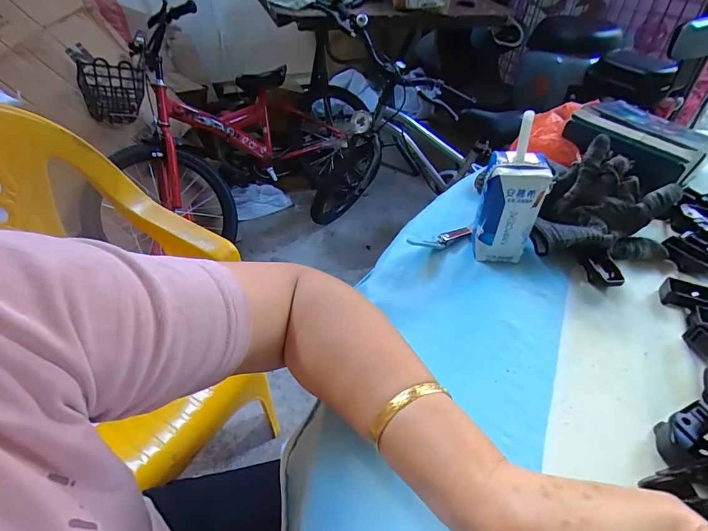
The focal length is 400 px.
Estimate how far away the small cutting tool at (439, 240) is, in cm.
42.3
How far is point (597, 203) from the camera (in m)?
0.367
